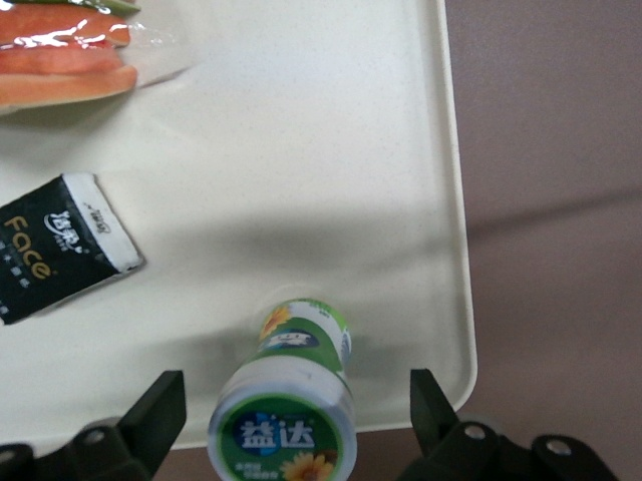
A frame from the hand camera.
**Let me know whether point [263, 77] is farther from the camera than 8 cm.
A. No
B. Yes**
B

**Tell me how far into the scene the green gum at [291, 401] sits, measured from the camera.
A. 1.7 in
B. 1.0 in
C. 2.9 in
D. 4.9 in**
D

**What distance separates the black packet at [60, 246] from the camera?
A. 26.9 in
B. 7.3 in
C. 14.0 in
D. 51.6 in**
B

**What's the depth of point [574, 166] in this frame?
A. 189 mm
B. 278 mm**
A

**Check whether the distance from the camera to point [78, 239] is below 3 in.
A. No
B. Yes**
A

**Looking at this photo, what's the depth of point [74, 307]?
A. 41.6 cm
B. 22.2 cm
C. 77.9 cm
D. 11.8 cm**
B

